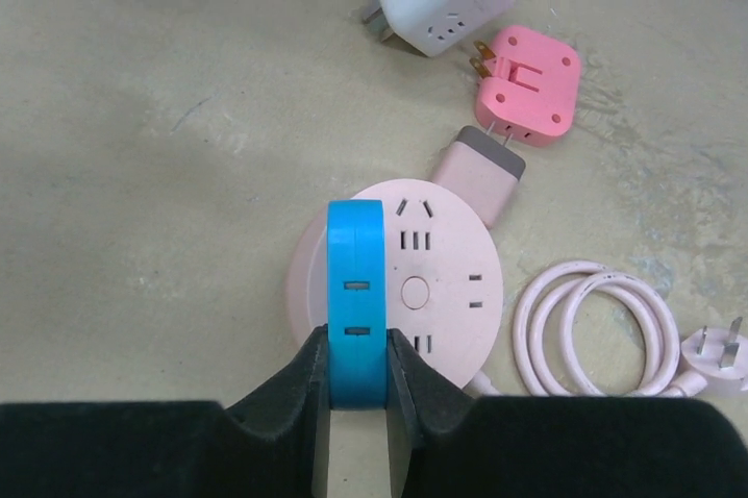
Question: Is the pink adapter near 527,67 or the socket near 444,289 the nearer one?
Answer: The socket

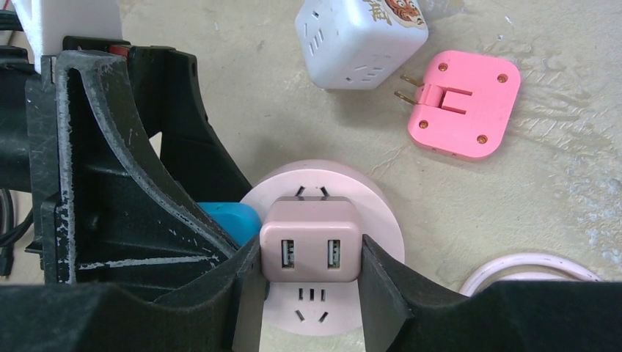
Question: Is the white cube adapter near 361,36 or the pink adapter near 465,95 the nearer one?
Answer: The white cube adapter

